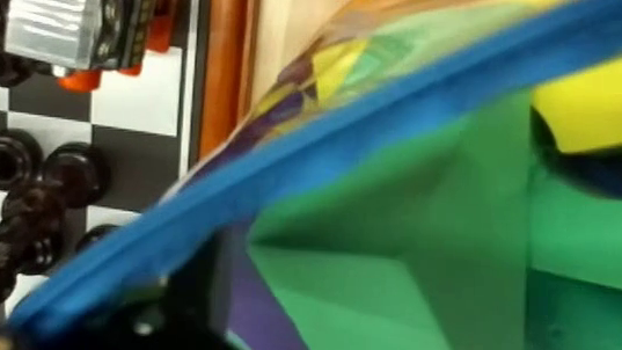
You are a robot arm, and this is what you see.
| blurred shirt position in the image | can't see any blurred shirt |
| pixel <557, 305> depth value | 19.6 centimeters |
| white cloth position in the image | not in the image |
